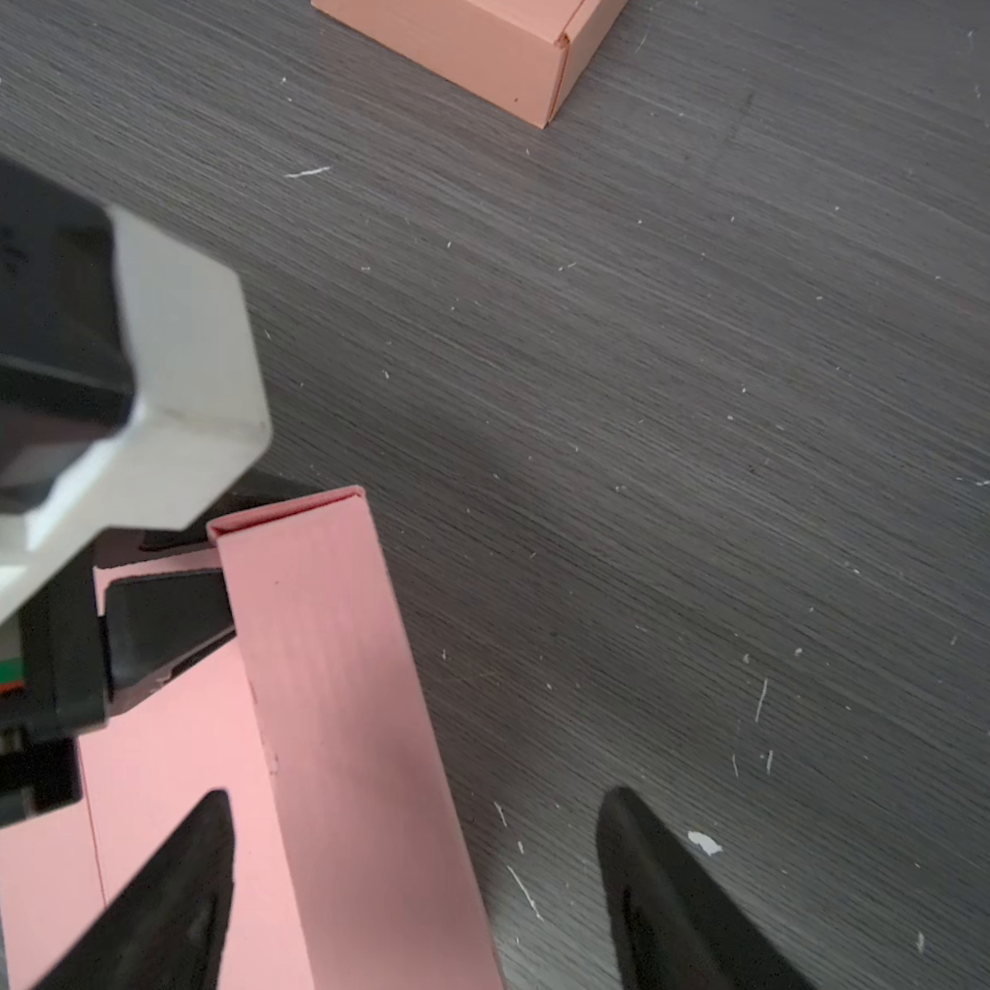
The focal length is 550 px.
(1) Scanning sideways across the image, starting from which edge, left or right, would the pink box @ <294, 723> turn up later?
Solution: right
(2) Is a right pan the correct fix for the pink box @ <294, 723> being off-centre?
Solution: no
